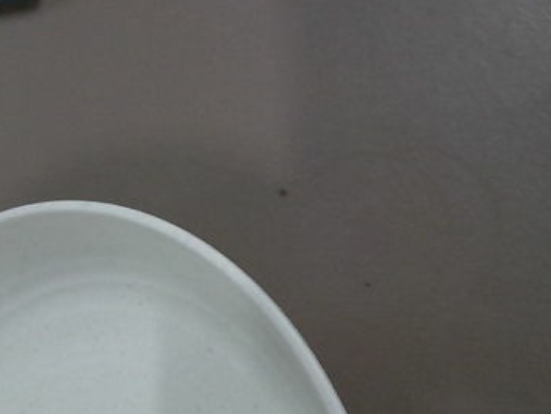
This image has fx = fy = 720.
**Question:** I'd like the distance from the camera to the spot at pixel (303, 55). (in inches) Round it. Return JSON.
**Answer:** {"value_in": 10}

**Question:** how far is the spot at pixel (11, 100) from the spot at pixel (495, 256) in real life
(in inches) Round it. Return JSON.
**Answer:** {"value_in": 8}

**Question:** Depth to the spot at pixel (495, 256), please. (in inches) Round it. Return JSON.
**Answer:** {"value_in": 9}

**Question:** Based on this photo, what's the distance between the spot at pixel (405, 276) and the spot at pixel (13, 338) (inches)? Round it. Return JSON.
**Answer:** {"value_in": 5}

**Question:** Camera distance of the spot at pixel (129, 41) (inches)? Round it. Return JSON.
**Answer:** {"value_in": 11}

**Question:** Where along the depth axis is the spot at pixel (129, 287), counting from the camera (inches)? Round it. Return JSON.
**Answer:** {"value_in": 9}

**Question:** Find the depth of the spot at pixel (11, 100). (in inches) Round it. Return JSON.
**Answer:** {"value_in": 12}

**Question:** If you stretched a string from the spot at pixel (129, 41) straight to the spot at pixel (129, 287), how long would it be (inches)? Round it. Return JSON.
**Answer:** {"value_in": 5}

